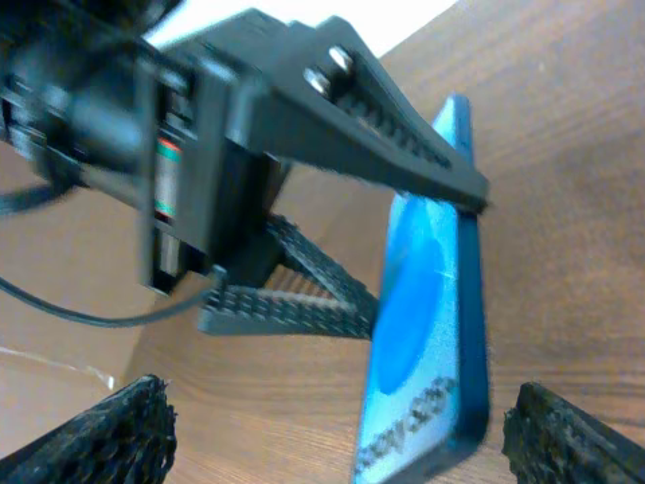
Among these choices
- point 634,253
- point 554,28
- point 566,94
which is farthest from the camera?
point 554,28

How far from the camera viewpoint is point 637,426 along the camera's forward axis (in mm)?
170

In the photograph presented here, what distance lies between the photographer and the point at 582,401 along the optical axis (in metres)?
0.191

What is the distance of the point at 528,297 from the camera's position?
0.773ft

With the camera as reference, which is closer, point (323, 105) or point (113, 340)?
point (323, 105)

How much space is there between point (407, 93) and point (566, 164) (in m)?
0.230

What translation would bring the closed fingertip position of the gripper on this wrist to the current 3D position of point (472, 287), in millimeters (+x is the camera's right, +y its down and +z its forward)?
(36, -22, 22)

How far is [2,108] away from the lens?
151 mm

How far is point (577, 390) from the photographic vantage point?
0.195 meters

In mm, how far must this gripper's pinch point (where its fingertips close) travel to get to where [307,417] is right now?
264

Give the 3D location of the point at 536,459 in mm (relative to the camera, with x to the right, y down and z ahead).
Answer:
(42, 42, 82)

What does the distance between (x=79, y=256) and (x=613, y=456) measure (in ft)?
2.907

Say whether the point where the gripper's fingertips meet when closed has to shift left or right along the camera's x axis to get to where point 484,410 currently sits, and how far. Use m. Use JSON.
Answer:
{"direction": "right", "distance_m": 0.030}

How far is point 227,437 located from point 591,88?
41.2 cm

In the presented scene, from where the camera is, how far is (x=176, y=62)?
0.373 feet

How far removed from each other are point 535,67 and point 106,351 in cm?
79.2

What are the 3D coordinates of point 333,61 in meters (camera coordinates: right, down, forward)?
(0.004, -0.055, 0.132)

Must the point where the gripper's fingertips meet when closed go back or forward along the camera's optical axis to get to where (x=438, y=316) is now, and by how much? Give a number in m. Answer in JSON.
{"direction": "forward", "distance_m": 0.027}

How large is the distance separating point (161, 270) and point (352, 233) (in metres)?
0.251

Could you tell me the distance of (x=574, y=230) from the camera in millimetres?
232

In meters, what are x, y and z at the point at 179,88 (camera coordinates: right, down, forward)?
(-0.037, -0.040, 0.114)

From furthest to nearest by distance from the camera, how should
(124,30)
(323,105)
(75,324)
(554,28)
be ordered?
1. (75,324)
2. (554,28)
3. (124,30)
4. (323,105)

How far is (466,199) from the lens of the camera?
0.427 ft

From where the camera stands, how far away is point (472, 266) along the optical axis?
0.398 ft

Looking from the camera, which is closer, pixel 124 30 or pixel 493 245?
pixel 124 30

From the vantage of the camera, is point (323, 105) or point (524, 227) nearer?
point (323, 105)

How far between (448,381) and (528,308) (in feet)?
0.509
